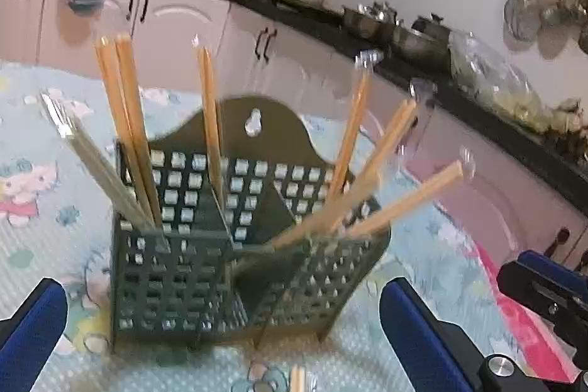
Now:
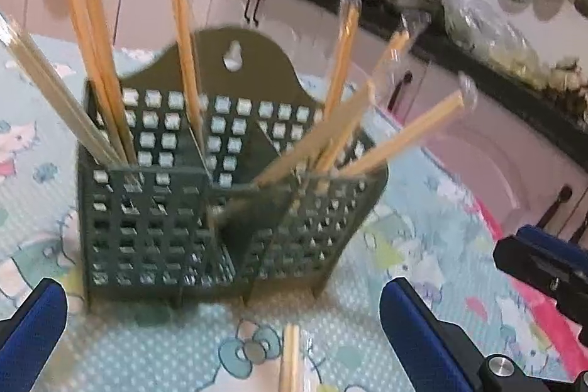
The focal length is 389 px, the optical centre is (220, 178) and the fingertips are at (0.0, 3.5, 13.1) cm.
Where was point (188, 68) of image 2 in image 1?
[212, 134]
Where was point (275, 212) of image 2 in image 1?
[287, 268]
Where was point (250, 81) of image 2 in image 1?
[268, 145]
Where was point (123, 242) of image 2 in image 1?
[150, 294]
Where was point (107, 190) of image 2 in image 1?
[137, 249]
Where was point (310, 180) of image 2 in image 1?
[320, 242]
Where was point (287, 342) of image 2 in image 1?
[293, 383]
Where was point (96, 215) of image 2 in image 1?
[127, 270]
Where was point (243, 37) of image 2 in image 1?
[263, 105]
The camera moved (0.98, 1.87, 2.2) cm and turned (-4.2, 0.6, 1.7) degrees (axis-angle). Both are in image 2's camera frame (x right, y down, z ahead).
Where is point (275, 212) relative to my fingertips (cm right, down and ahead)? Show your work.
Match in image 1: (287, 268)
Lens distortion: too large to triangulate
Depth by eye ≈ 21.6 cm
Right of the camera = (x − centre x) × depth / focal length = (275 − 220) × 21.6 / 389 = 3.1 cm
Down from the camera = (y − centre y) × depth / focal length = (212 − 178) × 21.6 / 389 = 1.9 cm
From the fingertips = (right, down, depth) − fingertips = (3.1, 1.9, 21.6) − (0.0, 3.5, 13.1) = (3.1, -1.6, 8.5) cm
Would the fingertips close on that exact spot? no
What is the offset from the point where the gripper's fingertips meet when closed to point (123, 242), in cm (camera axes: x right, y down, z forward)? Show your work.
Match in image 1: (150, 294)
Lens distortion: small
With the camera's turn undone = (150, 294) rotated by (4.2, -0.6, -1.7) degrees = (150, 266)
Disparity in x = 150 − 123 = 27 px
Pixels from centre = 150 − 220 = -70 px
Depth = (focal length × move right − pixels from centre × move ahead) / disparity = (389 × 0.98 − (-70) × 2.2) / 27 = (381.22 − (-154)) / 27 = 535.22 / 27 = 19.8 cm
Right of the camera ≈ -5.1 cm
Down from the camera ≈ 3.4 cm
From the fingertips = (right, down, depth) − fingertips = (-5.1, 3.4, 19.8) − (0.0, 3.5, 13.1) = (-5.1, -0.1, 6.7) cm
Would the fingertips close on that exact spot? no
